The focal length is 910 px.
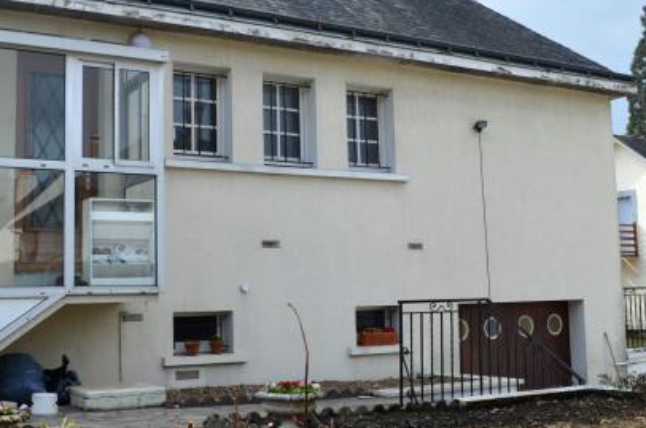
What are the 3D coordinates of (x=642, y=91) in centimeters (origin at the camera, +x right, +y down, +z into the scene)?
(1739, -670, 5035)

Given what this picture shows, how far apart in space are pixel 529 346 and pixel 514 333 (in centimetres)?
36

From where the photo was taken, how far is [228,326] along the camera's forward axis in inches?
502

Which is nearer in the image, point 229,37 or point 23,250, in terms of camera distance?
point 23,250

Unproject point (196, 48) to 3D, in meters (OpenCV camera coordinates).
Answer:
(-1.77, -2.32, 12.70)

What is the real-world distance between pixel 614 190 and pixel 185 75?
8741mm

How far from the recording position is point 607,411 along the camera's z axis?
11.1 metres

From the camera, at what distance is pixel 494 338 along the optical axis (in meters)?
15.5

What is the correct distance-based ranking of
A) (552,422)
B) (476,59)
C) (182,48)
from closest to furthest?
(552,422) → (182,48) → (476,59)

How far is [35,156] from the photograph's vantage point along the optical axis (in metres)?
10.3

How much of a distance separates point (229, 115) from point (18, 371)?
4.66 m

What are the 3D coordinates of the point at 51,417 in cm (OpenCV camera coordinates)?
(-289, 217, 970)

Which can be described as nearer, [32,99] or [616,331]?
[32,99]

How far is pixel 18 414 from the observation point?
285 inches

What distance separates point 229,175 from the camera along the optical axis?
41.9ft

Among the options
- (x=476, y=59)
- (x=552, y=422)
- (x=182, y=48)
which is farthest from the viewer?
(x=476, y=59)

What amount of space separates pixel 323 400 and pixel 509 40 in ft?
27.7

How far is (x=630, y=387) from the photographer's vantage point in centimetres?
1397

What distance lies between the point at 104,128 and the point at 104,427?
3.62 m

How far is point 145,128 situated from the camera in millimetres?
11090

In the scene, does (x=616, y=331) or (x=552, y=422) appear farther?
(x=616, y=331)

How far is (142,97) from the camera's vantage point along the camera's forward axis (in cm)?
1112

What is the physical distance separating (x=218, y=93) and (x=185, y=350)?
3719 millimetres
